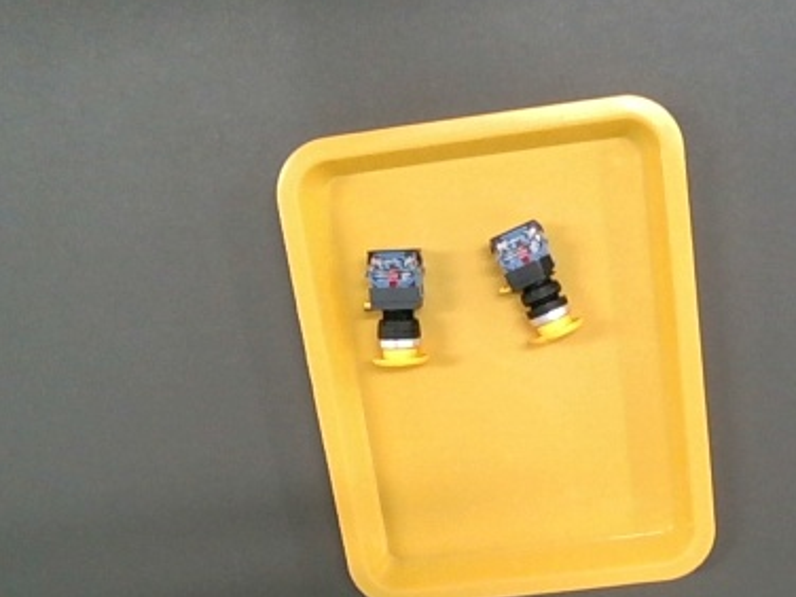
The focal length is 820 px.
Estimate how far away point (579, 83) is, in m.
0.542
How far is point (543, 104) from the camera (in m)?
0.546
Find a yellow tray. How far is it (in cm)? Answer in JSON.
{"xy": [507, 468], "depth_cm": 60.4}
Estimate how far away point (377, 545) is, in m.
0.611
